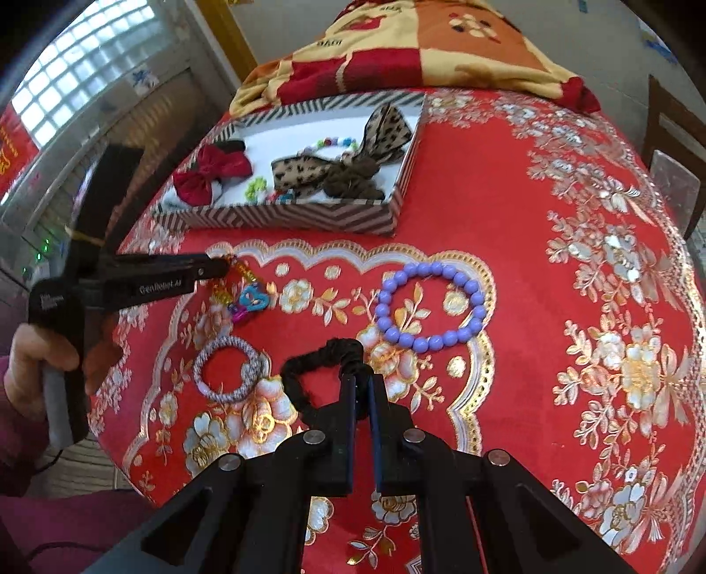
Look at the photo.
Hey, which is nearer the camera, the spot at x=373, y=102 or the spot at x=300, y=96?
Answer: the spot at x=373, y=102
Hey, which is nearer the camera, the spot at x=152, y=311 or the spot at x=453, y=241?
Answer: the spot at x=453, y=241
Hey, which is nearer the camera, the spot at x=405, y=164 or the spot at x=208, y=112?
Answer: the spot at x=405, y=164
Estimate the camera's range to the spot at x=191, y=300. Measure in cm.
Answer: approximately 23.3 centimetres
